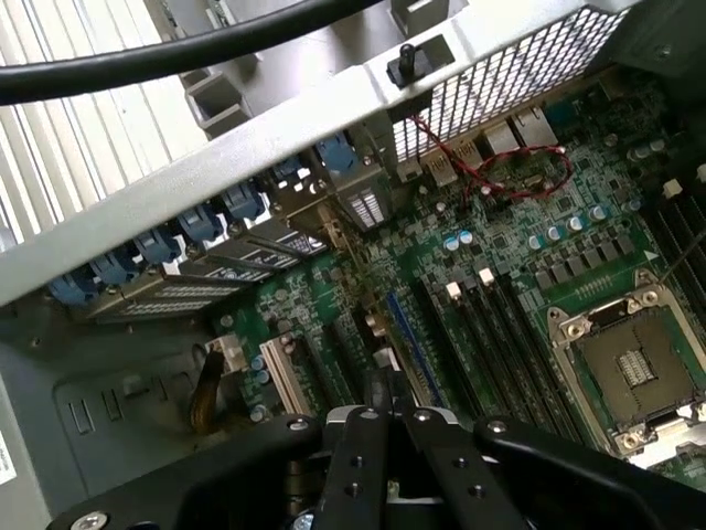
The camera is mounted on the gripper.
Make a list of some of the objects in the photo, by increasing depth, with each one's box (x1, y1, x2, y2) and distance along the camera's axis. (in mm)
- red wire: [410, 116, 574, 203]; 170 mm
- green motherboard: [212, 72, 706, 458]; 262 mm

